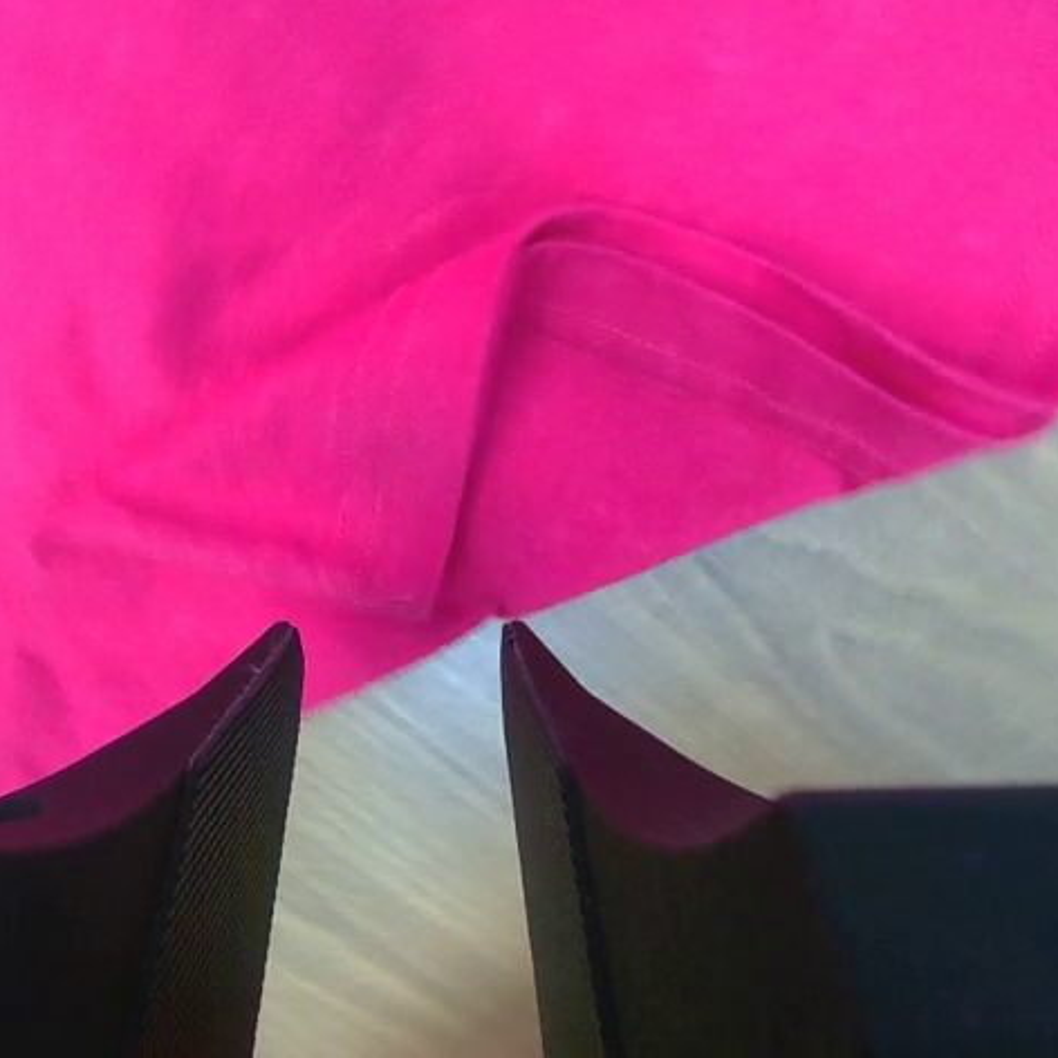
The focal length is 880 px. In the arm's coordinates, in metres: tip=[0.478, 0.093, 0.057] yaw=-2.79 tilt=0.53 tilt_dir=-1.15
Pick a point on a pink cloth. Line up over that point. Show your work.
Pink cloth: at (160, 319)
Spot straight below the gripper: (406, 575)
Gap right in the picture ≈ -0.046 m
Gap up in the picture ≈ 0.050 m
Picture right, in the arm's axes = (cos(yaw), sin(yaw)) = (cos(-2.79), sin(-2.79)) = (-0.939, -0.344)
Picture up, in the arm's axes = (-sin(yaw), cos(yaw)) = (0.344, -0.939)
Move = gap right · picture right + gap up · picture up = -0.046 · (-0.939, -0.344) + 0.050 · (0.344, -0.939) = (0.060, -0.031) m
New position = tip + move = (0.478, 0.093) + (0.060, -0.031) = (0.538, 0.062) m
Length of the move = √(0.060² + (-0.031)²) = 0.068 m
Lined up to begin with (within 0.02 m)? 0.068 ≥ 0.02, so no
